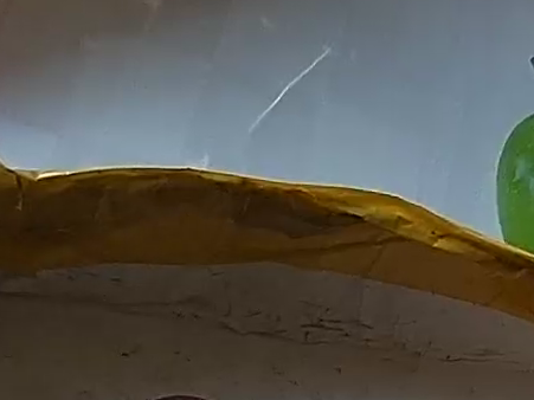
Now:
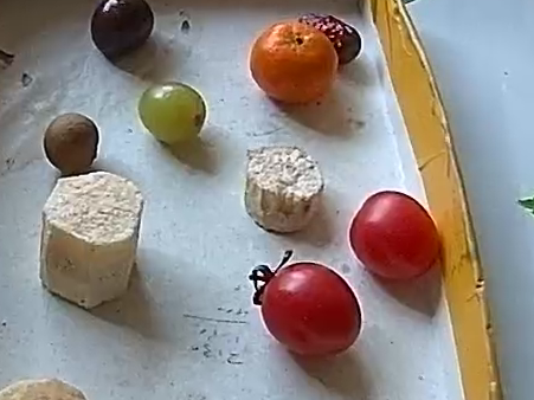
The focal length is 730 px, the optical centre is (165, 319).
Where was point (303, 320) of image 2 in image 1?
out of view
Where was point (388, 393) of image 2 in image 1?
out of view
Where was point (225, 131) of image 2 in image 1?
out of view
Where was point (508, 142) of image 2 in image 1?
out of view
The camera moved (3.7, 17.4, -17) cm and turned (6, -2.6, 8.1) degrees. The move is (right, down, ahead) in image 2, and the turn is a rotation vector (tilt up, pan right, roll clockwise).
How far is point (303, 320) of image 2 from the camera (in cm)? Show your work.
Match in image 1: out of view, so can't triangulate
Depth ≈ 22.7 cm
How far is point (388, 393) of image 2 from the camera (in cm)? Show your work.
Match in image 1: out of view, so can't triangulate
Depth ≈ 23.9 cm
